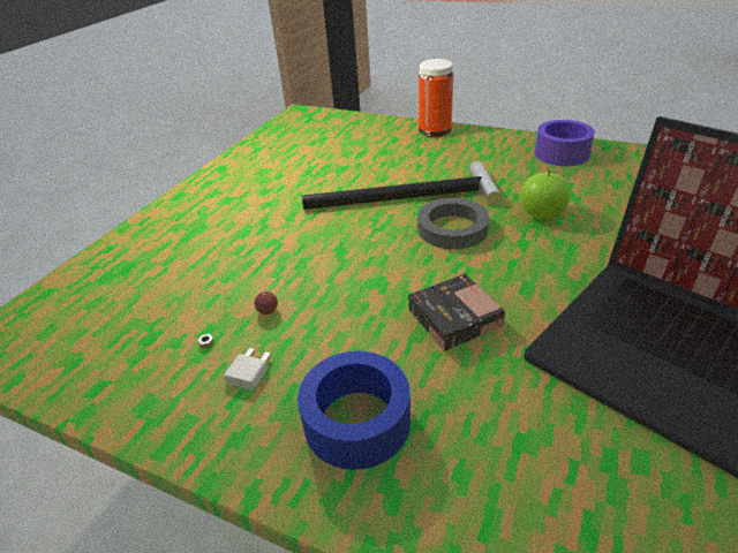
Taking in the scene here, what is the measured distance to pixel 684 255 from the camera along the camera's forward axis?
64.4 centimetres

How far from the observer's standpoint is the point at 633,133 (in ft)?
8.07

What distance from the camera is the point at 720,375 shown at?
1.834ft

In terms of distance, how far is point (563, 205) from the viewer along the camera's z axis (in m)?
0.80

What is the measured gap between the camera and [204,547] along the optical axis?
1.08m

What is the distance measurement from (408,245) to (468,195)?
7.08 inches

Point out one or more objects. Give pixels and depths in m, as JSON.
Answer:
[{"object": "jar", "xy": [435, 97], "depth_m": 1.040}, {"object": "ball", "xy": [265, 302], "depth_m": 0.678}, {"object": "hammer", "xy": [409, 190], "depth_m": 0.893}]

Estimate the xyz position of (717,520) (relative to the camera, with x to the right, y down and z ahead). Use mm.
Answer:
(300, 210, 454)

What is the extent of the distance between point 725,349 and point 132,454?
648mm

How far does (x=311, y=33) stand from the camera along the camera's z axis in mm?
2488

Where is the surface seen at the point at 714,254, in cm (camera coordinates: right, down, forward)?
(40.5, -2.6, 62.0)

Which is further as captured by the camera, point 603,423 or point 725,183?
point 725,183

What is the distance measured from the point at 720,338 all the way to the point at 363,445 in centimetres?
42.7

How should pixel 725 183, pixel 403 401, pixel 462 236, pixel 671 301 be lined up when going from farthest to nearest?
pixel 462 236 > pixel 671 301 > pixel 725 183 > pixel 403 401

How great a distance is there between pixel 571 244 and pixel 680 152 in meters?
0.20

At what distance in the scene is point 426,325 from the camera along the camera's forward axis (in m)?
0.65

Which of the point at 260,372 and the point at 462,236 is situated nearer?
the point at 260,372

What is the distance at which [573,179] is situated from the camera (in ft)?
3.04
